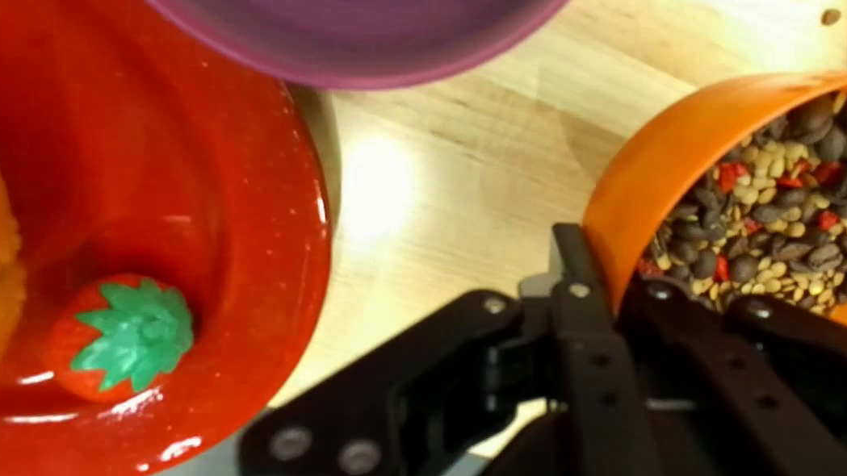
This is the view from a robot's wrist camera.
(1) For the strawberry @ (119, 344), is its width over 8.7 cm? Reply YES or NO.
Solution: NO.
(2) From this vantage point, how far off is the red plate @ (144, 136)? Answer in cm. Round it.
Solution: About 20 cm from the camera.
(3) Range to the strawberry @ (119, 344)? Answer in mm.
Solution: Roughly 196 mm.
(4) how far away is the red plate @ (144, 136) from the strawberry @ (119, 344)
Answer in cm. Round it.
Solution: Close to 7 cm.
